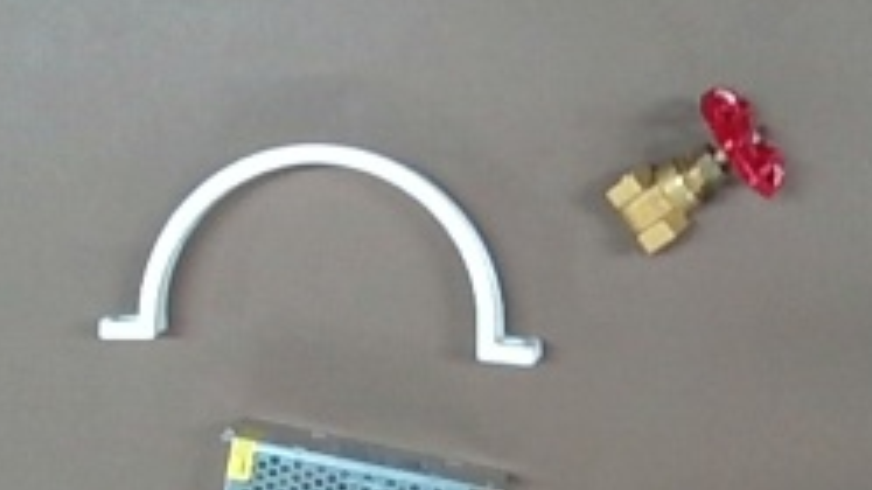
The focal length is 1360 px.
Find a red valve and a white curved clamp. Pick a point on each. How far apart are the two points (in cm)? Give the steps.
Red valve: pixel (758, 162), depth ~ 57.1 cm
White curved clamp: pixel (141, 327), depth ~ 61.2 cm
Difference in the image plane ~ 27.9 cm
Depth difference = 61.2 - 57.1 = 4.1 cm
Distance = sqrt(difference in the image plane**2 + depth difference**2) = sqrt(27.9**2 + 4.1**2) = 28.2 cm
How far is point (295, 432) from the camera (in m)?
0.64
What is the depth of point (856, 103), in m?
0.60
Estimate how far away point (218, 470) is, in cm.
64.9
